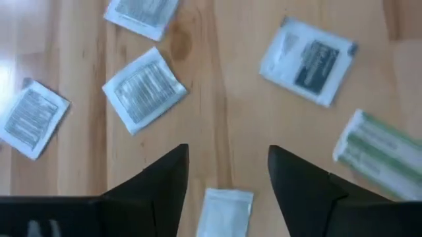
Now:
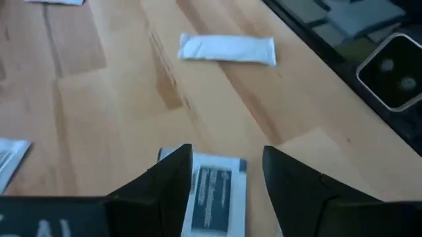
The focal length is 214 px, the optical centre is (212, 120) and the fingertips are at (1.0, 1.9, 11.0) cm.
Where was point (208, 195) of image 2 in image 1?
[313, 64]
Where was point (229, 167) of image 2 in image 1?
[338, 48]
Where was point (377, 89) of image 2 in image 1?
out of view
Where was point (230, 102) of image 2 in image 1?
out of view
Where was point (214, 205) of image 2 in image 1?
[316, 72]
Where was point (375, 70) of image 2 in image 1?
out of view
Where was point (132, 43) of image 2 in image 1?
out of view
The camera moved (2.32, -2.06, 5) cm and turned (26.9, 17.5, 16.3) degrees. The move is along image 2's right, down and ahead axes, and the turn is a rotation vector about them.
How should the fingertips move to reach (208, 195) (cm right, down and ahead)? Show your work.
Match in image 1: (313, 64)
Lens distortion: small
Without the rotation = (313, 64) rotated by (-26.9, -17.5, -16.3) degrees = (236, 152)
Parallax in y = 152 - 195 = -43 px
Pixels from centre = 152 - 120 = 32 px
Depth = (focal length * move down - pixels from centre * move ahead) / parallax = (214 * (-2.06) - 32 * 5) / (-43) = (-440.84 - 160) / (-43) = -600.84 / (-43) = 14.0 cm
Right of the camera = (x - centre x) * depth / focal length = (208 - 212) * 14.0 / 214 = -0.3 cm
Down from the camera = (y - centre y) * depth / focal length = (195 - 120) * 14.0 / 214 = 4.9 cm
From the fingertips = (right, down, depth) - fingertips = (-0.3, 4.9, 14.0) - (1.0, 1.9, 11.0) = (-1.3, 3.0, 3.0) cm
Between the fingers? no
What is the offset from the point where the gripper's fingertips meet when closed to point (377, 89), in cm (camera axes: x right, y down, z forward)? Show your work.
Match in image 1: out of view, so can't triangulate
Depth by eye ≈ 16.4 cm
Right of the camera ≈ 12.8 cm
Down from the camera ≈ -2.4 cm
From the fingertips = (right, down, depth) - fingertips = (12.8, -2.4, 16.4) - (1.0, 1.9, 11.0) = (11.8, -4.3, 5.4) cm
Between the fingers? no
